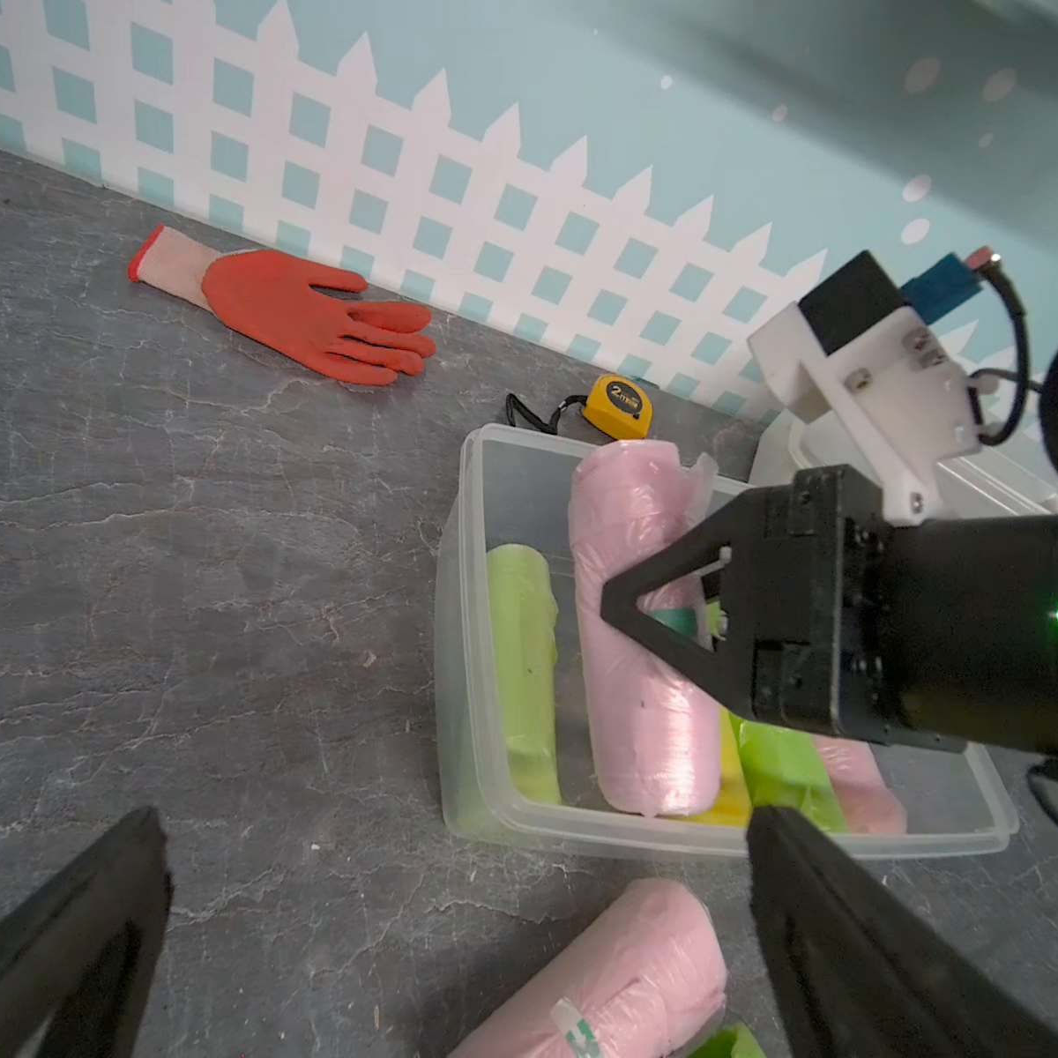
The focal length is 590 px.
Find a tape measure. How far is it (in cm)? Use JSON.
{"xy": [615, 406], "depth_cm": 51.1}
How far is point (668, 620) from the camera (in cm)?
22.7
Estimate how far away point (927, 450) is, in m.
0.18
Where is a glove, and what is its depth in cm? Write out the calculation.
Position in the image: (357, 343)
Endpoints: (154, 233), (423, 365)
Apparent size = sqrt((423 - 154)**2 + (365 - 233)**2) = 300 px
Physical size ~ 22.4 cm
Distance = focal length * physical size / apparent size = 590 * 22.4 / 300 = 44.1 cm
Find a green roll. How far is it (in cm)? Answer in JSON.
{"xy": [522, 597], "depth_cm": 32.6}
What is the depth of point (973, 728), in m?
0.14
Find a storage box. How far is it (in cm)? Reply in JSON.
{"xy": [516, 465], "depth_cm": 34.6}
